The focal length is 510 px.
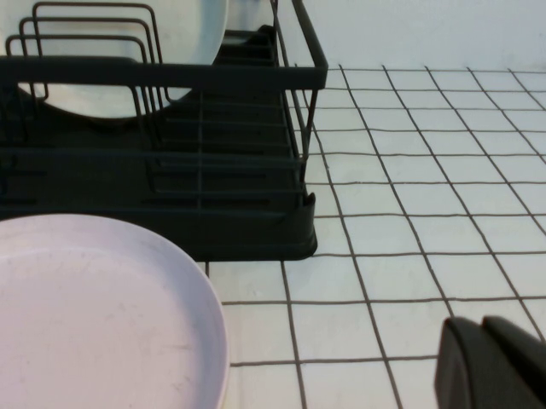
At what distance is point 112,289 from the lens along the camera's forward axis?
306 millimetres

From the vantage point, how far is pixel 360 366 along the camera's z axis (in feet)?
0.951

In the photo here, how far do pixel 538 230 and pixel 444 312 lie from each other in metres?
0.123

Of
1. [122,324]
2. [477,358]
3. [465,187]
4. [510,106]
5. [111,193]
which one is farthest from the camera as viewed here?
[510,106]

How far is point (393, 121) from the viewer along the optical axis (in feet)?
1.607

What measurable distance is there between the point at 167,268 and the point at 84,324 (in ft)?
0.179

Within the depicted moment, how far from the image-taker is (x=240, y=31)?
1.790 ft

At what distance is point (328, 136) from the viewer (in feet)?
1.527

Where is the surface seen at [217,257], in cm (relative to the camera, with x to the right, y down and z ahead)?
(-3.2, 3.2, 34.1)

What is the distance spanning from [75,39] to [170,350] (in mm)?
281

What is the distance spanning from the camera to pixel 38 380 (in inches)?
10.42

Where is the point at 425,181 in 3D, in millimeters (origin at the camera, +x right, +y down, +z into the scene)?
(130, -23, 423)

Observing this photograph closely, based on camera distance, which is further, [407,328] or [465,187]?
[465,187]

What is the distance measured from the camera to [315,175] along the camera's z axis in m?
0.422

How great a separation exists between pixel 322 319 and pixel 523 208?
0.205 m

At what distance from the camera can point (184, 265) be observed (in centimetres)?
30.1

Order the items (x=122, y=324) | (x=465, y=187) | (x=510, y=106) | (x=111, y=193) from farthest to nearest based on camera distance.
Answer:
(x=510, y=106), (x=465, y=187), (x=111, y=193), (x=122, y=324)

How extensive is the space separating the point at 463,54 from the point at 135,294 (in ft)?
1.521

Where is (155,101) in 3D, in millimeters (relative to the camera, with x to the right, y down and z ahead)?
(-97, -95, 453)

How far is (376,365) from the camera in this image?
11.47 inches

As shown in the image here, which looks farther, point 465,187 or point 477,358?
point 465,187

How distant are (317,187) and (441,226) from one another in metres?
0.097

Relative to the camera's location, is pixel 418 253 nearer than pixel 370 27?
Yes
